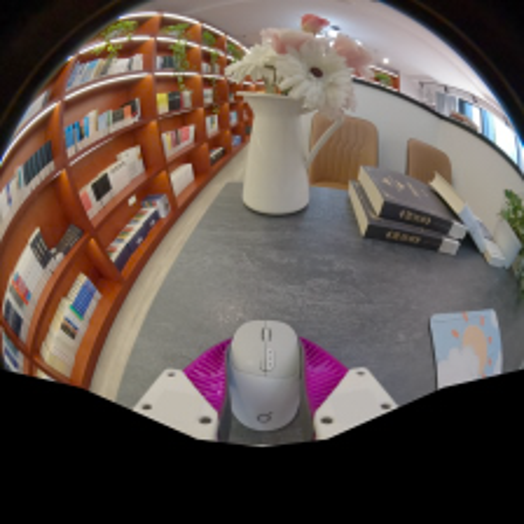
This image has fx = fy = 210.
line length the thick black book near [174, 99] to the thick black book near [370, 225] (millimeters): 2000
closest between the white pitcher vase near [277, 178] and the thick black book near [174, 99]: white pitcher vase
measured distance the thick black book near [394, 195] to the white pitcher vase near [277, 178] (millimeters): 202
